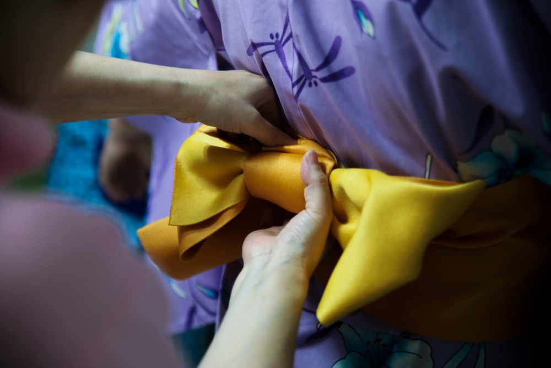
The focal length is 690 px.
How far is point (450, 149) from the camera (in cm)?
58.3
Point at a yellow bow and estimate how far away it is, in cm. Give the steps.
Position in the image: (274, 176)
Opposite edges: (172, 204), (455, 220)
Apparent span = sqrt((455 - 172)^2 + (220 - 204)^2) = 283 px
Actual span: about 27.0 cm
Depth = focal length * actual span / apparent span = 690 * 27.0 / 283 = 65.8 cm
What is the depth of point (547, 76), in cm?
54.2
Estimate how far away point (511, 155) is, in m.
0.58
